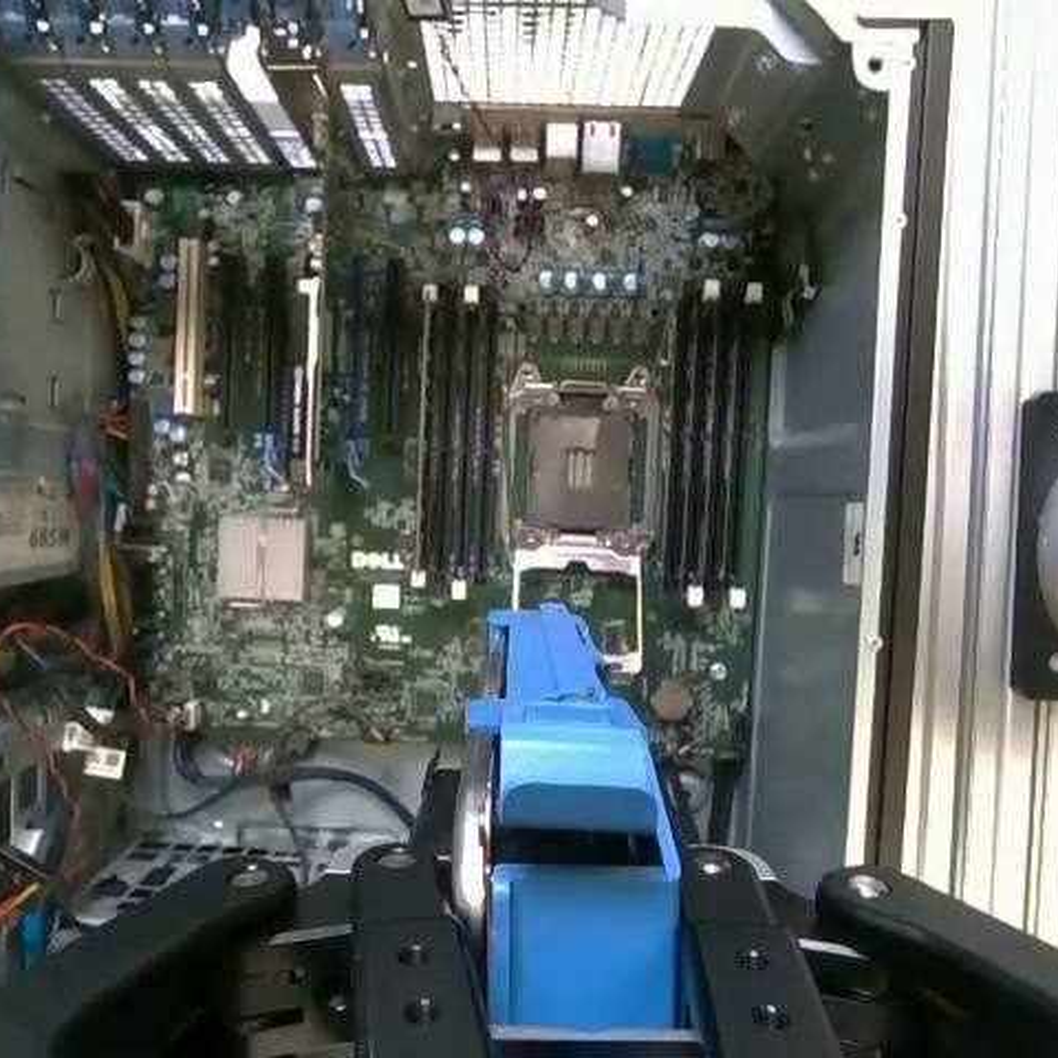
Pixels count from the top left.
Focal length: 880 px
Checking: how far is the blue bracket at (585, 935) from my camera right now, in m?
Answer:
0.103 meters
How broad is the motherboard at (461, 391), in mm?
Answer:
318 millimeters
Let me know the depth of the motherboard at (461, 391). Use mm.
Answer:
440 millimeters
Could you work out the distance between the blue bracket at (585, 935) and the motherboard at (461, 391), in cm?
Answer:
35.9 centimeters
